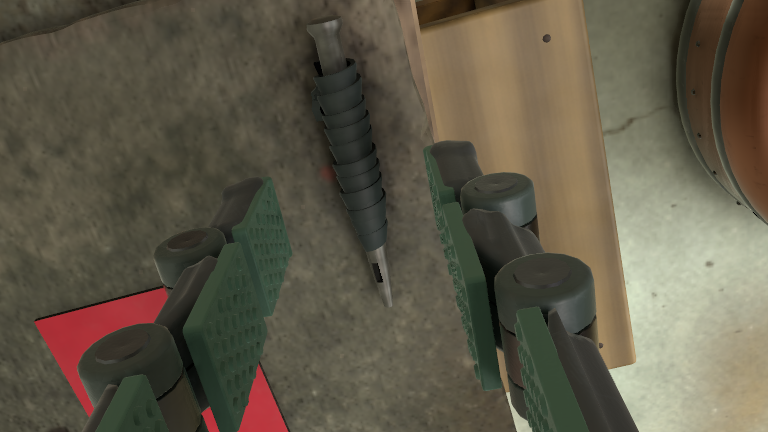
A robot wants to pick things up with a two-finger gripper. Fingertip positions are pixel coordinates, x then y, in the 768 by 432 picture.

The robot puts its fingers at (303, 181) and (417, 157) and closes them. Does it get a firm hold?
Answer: Yes

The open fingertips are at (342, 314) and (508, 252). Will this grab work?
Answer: No

